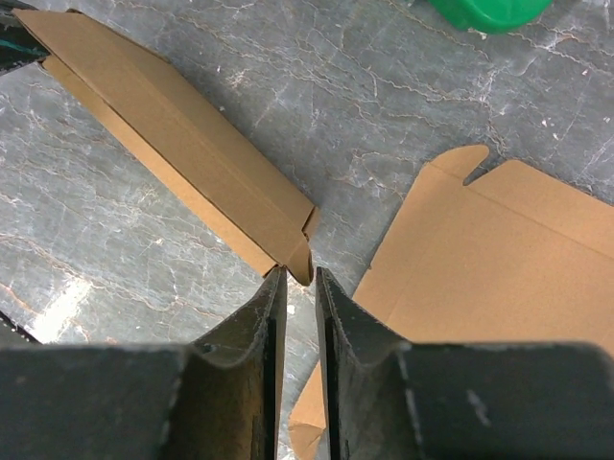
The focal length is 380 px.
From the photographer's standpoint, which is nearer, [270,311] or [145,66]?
[270,311]

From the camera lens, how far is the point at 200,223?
245 millimetres

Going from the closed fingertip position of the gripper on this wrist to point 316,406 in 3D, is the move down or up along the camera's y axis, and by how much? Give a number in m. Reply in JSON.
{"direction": "down", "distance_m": 0.106}

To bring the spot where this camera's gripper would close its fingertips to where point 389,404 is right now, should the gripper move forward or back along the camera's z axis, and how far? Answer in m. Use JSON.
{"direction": "back", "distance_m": 0.110}

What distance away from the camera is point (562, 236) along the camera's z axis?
229 millimetres

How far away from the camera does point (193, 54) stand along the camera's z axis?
22.3 cm

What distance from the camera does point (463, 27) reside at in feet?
0.667

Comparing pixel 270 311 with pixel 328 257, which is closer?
pixel 270 311

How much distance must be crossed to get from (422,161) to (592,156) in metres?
0.099

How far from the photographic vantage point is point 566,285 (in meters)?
0.236

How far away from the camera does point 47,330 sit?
27.1 centimetres

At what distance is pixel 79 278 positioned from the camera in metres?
0.260

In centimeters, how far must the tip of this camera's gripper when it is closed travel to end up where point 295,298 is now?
10.6

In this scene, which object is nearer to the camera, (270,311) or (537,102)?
(270,311)

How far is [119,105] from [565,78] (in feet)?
0.765

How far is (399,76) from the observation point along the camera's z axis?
218mm

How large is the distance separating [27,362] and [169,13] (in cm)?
23.8

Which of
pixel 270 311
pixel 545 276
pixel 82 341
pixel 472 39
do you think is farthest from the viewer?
pixel 82 341

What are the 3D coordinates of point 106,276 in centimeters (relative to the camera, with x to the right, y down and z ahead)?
(-13.7, 3.2, 25.8)

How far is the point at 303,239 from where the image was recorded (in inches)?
6.26

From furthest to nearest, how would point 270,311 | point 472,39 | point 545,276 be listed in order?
1. point 545,276
2. point 472,39
3. point 270,311

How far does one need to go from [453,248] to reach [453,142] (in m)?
0.065

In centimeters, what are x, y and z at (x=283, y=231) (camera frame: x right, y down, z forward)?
(-0.9, 0.0, 15.4)

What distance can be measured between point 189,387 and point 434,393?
2.2 centimetres

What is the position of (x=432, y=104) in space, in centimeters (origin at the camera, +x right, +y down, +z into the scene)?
(7.5, -7.4, 22.0)

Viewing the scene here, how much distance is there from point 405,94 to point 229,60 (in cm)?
10.6

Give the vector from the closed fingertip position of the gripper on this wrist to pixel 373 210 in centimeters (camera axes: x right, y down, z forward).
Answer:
(4.5, -3.1, 8.6)
